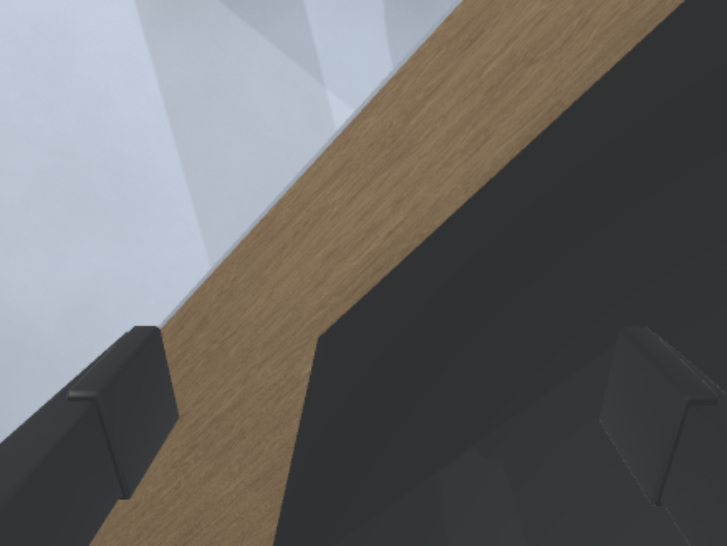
[INFO] pixel x=716, y=335 depth from viewpoint (mm): 363
[INFO] pixel x=131, y=247 camera distance (mm): 248
[INFO] measured distance pixel x=346, y=510 to pixel x=337, y=232 (mm): 620
[INFO] shallower of pixel x=706, y=282 and pixel x=611, y=288: pixel x=706, y=282
[INFO] nearer the camera, pixel x=267, y=469 or pixel x=346, y=510: pixel x=346, y=510
[INFO] viewer distance to pixel x=337, y=232 (mm): 1063
